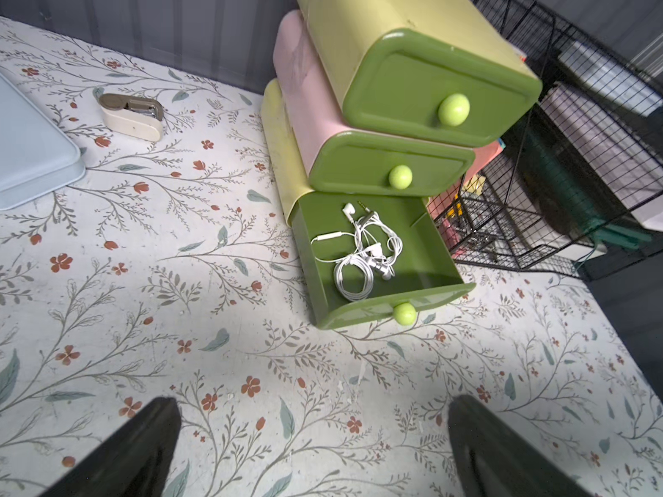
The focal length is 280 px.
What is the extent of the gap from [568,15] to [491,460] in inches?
27.38

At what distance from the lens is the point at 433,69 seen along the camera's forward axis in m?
0.221

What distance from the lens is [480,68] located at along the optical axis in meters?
0.232

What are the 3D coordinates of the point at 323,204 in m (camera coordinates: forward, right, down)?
(0.386, -0.013, -0.055)

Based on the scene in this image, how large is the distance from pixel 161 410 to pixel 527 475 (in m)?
0.096

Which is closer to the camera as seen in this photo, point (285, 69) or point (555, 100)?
point (285, 69)

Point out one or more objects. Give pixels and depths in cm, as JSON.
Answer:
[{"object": "open bottom drawer", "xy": [431, 259], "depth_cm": 40.5}]

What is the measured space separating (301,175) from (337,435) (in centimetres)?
24.1

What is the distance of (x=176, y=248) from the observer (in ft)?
0.929

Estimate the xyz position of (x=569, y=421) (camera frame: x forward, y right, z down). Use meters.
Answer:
(0.390, 0.302, 0.208)

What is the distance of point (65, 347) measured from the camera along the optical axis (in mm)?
206

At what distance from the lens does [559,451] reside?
35.9 centimetres

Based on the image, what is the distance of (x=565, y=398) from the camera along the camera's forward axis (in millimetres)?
410

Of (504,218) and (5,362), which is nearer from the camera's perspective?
(5,362)

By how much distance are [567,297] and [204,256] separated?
611 mm

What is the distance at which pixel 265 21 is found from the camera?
0.429 m

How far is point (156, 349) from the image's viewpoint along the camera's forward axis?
9.12 inches

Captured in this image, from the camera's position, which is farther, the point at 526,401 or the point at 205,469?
the point at 526,401
